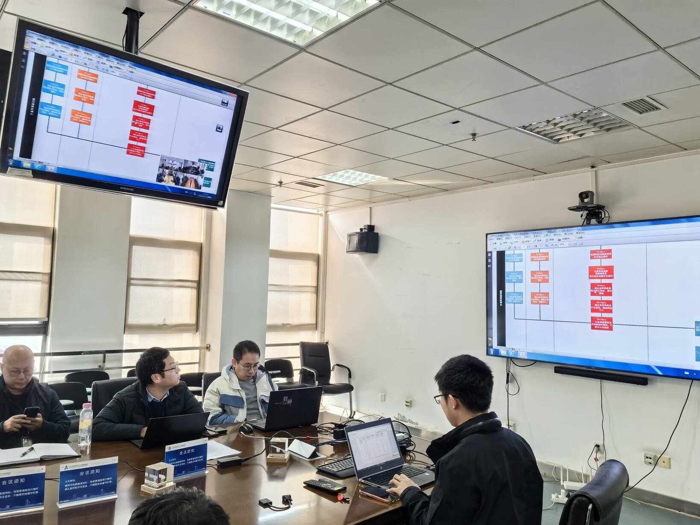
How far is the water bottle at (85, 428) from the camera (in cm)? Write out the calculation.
Edges: (86, 402), (83, 454)
Actual size ~ 26.6 cm
Apparent size = sqrt((86 - 83)**2 + (454 - 402)**2) = 52 px
Focal length ~ 550 px
Depth = focal length * actual size / apparent size = 550 * 26.6 / 52 = 281.3 cm
